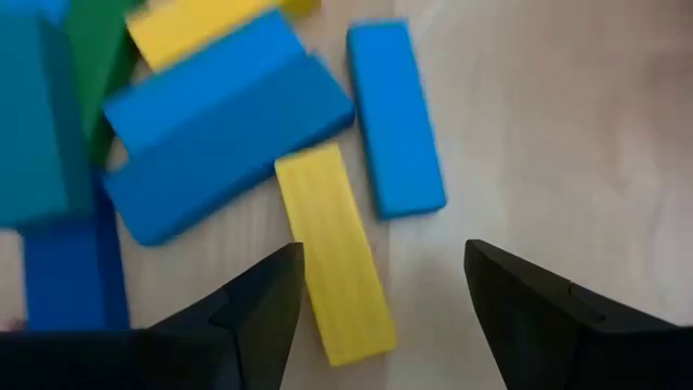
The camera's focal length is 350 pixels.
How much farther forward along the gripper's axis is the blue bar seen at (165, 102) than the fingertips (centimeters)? 3.6 centimeters.
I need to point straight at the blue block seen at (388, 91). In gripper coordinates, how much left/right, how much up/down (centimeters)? Right 0.4 centimeters, up 4.6 centimeters.
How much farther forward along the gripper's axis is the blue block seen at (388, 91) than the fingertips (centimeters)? 4.1 centimeters.
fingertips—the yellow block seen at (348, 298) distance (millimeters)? 20 millimeters.
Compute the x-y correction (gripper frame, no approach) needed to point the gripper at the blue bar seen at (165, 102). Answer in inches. Left 3.1 inches, up 1.7 inches.
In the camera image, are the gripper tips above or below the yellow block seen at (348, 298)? Above.
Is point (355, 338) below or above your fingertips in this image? Below.
